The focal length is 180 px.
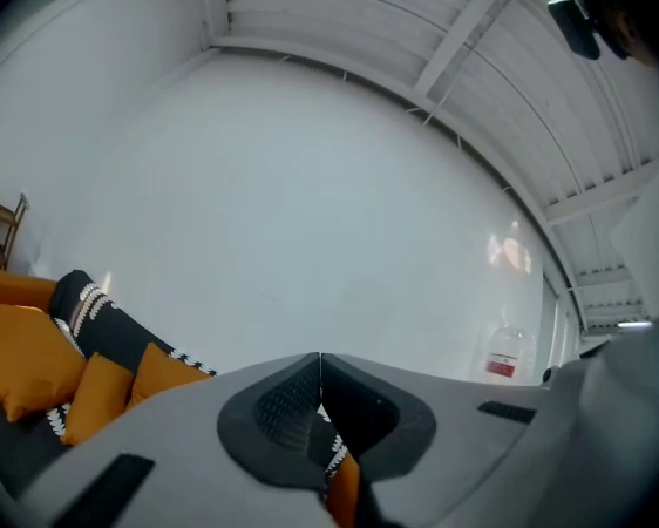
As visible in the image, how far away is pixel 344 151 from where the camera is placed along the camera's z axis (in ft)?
2.99

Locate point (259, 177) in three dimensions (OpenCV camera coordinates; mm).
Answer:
(-331, -417, 766)

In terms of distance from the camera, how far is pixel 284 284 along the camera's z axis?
0.70m

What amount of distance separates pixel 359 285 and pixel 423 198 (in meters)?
0.70

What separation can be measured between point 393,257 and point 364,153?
640 mm

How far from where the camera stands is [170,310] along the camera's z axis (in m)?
0.57

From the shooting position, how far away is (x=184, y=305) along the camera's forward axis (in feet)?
1.93

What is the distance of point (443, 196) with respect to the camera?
104.2 cm

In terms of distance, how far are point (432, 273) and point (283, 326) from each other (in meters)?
0.80

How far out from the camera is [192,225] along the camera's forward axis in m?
0.65

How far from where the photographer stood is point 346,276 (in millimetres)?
775

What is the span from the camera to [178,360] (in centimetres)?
45.6

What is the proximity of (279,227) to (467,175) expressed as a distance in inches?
61.20

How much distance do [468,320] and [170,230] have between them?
166.9cm

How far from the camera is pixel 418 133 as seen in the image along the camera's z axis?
1136mm

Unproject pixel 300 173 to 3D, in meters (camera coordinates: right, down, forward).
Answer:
(-0.140, -0.455, 0.821)

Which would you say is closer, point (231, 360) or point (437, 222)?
point (231, 360)

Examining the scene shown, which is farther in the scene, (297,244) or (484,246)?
(484,246)

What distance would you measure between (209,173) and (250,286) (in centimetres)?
60.6

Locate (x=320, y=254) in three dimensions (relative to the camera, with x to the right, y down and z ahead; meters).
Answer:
(-0.038, -0.044, 0.766)

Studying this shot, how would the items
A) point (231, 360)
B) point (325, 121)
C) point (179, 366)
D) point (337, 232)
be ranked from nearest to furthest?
point (179, 366) < point (231, 360) < point (337, 232) < point (325, 121)

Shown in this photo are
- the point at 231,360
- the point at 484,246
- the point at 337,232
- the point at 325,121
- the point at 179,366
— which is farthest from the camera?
the point at 484,246

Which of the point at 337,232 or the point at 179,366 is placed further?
the point at 337,232
